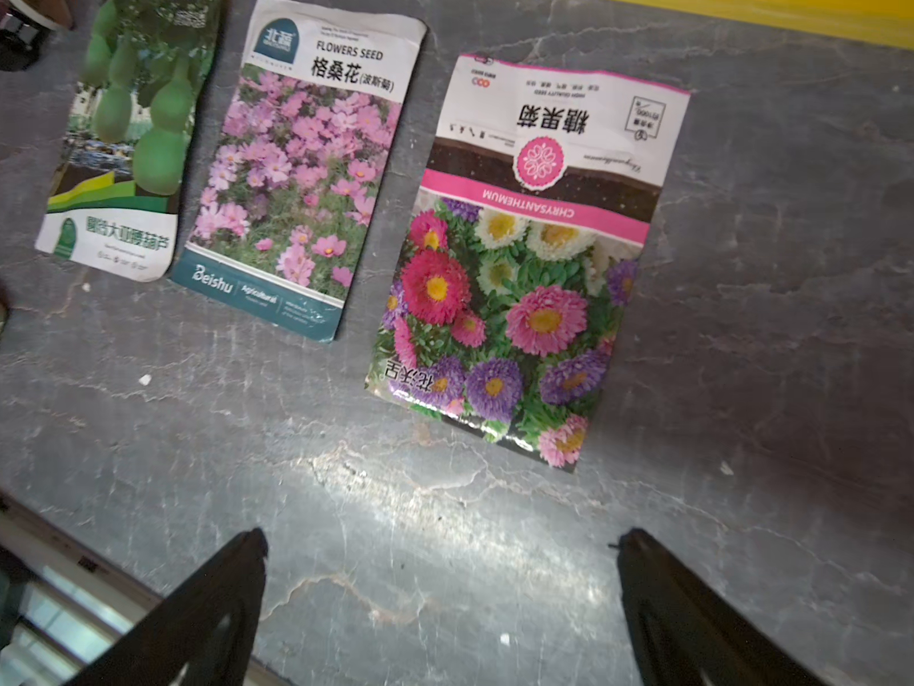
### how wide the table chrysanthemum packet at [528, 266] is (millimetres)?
113

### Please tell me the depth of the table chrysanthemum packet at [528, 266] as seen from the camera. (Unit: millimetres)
189

